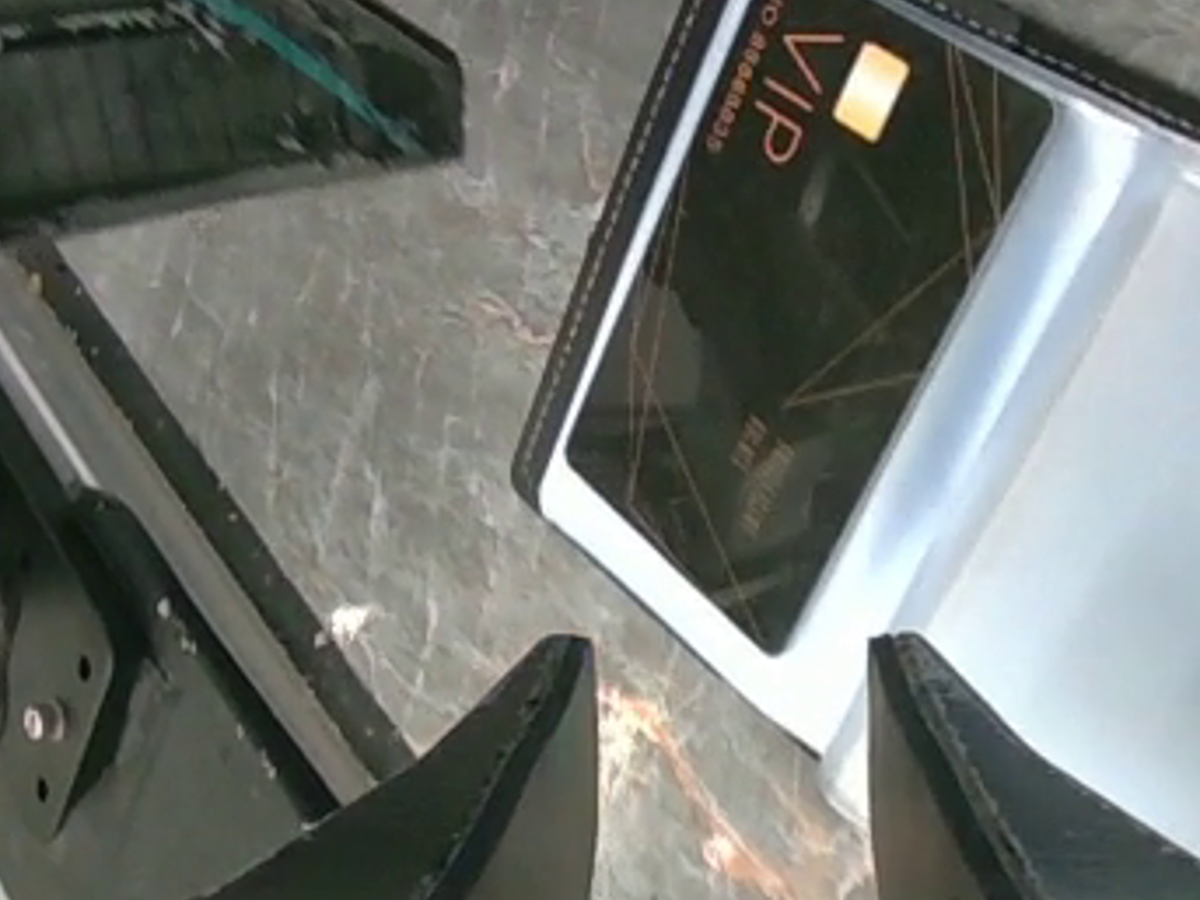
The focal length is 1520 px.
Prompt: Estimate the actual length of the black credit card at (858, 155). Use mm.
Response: Around 84 millimeters.

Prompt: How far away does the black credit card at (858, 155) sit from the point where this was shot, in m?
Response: Around 0.203 meters.

